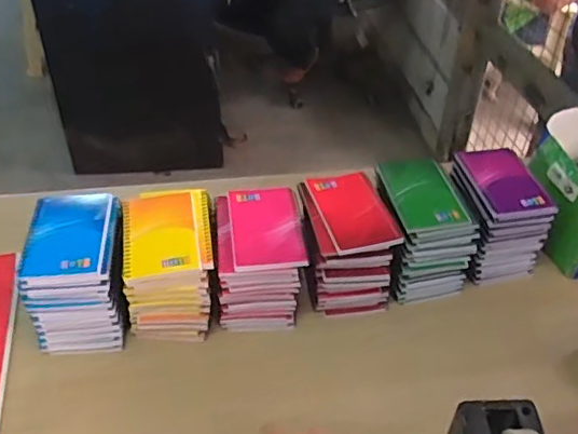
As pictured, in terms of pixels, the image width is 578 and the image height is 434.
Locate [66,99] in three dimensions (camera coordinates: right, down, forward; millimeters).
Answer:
(-913, -480, 2514)

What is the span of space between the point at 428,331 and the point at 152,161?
6.935 ft

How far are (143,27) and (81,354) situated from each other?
6.596ft

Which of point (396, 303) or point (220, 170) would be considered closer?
point (396, 303)

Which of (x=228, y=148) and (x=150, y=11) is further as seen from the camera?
(x=228, y=148)

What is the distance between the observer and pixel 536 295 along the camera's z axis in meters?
0.746

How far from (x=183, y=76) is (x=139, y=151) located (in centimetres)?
38.5

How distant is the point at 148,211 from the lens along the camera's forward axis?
0.736m

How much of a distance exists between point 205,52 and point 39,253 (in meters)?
2.032

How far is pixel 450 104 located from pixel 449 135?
13.4 cm

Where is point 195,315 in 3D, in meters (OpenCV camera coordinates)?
(-0.112, 0.118, 0.730)

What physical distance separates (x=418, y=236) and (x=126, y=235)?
346 millimetres

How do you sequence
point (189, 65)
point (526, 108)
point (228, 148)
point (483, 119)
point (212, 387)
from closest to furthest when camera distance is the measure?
point (212, 387), point (526, 108), point (483, 119), point (189, 65), point (228, 148)

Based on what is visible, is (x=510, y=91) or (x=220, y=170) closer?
(x=510, y=91)

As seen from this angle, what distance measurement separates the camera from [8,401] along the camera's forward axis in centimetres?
67.1

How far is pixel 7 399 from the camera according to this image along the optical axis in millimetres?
672

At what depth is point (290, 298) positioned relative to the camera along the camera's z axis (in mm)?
738

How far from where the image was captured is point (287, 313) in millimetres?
765

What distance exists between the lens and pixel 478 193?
2.587ft

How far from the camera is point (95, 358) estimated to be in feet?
2.369

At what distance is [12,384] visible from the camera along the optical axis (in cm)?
68.6

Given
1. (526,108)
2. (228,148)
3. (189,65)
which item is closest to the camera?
(526,108)

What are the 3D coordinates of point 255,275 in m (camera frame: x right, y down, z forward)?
(-0.039, 0.068, 0.701)
